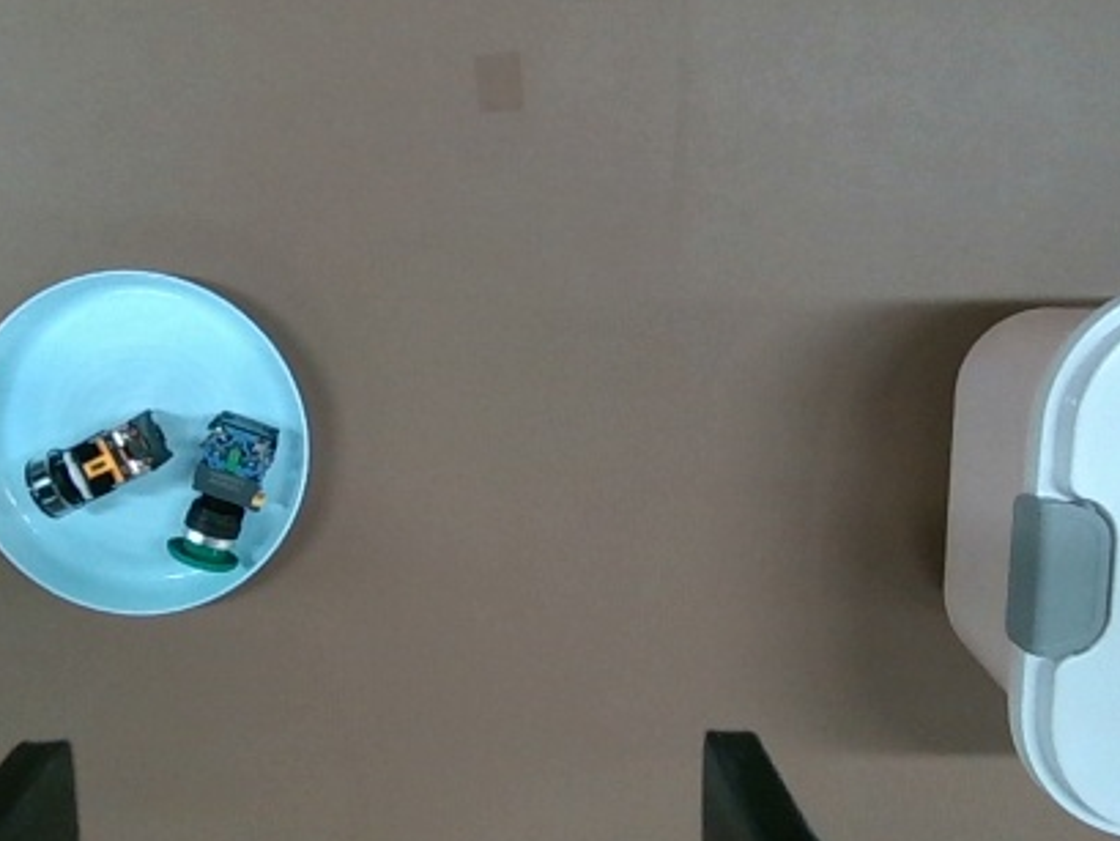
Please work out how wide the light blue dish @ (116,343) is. The light blue dish @ (116,343): about 18.7 centimetres.
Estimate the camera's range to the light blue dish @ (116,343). The light blue dish @ (116,343) sits about 56.7 centimetres away.
